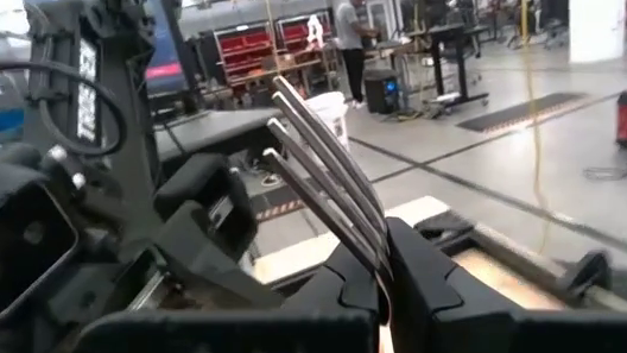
Camera distance of the spot at (618, 45)? I need it in m. Answer in JSON. Answer: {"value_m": 4.61}
How far away does the spot at (430, 23) sit from the point where this was shot? I need it in m. Answer in JSON. Answer: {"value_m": 4.32}
Report the point-to-point distance between the spot at (443, 156) and the spot at (394, 197). I need it in m. Answer in JSON. Answer: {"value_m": 0.77}
Next, the distance between the spot at (430, 23) and the spot at (618, 45). I need it in m. Answer in JSON. Answer: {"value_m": 2.59}
What distance separates the spot at (394, 99) from the camera? I need it in m. Answer in JSON. Answer: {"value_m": 4.76}
Checking: how far is the spot at (394, 197) from my camera right now? I need it in m. Answer in JSON. Answer: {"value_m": 2.65}
State how much farther from the camera the spot at (253, 42) is than the spot at (44, 212). I need it in m. Answer in JSON. Answer: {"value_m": 4.88}
Straight-line distance, the spot at (394, 99) to the spot at (253, 42)? I need it in m. Answer in JSON. Answer: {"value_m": 1.98}
